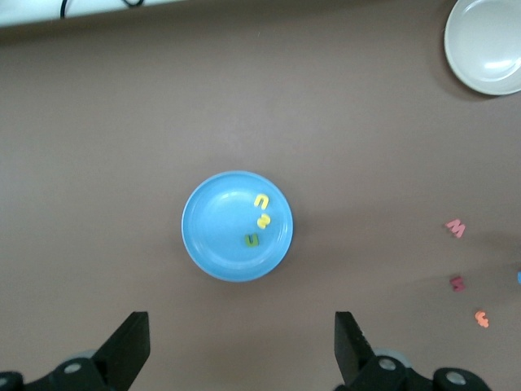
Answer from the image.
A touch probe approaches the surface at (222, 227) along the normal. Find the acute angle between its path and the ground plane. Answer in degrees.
89
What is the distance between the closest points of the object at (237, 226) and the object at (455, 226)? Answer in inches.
11.5
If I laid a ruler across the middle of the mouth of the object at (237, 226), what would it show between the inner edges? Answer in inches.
7.3
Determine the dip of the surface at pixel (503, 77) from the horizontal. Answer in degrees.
9
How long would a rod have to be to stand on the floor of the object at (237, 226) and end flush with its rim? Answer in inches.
0.7
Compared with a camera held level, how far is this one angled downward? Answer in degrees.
86
